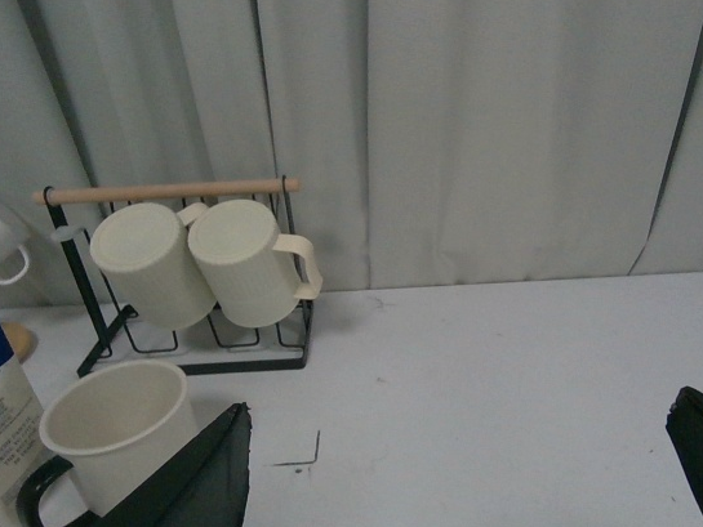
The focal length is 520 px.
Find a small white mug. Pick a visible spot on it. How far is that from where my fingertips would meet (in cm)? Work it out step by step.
Where the fingertips would meet: at (438, 406), depth ≈ 10.0 cm
Small white mug: at (141, 242), depth ≈ 40.9 cm
Forward = object depth - fingertip depth = 40.9 - 10.0 = 30.9 cm
Right of the fingertips ≈ -21.3 cm
Down from the fingertips ≈ -6.1 cm
Distance = √(forward² + right² + down²) = √(30.9² + (-21.3)² + (-6.1)²) = 38.0 cm
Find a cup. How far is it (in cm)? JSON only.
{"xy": [118, 425], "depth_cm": 38.9}
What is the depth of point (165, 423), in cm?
33.6
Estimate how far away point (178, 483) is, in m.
0.075
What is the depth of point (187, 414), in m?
0.364
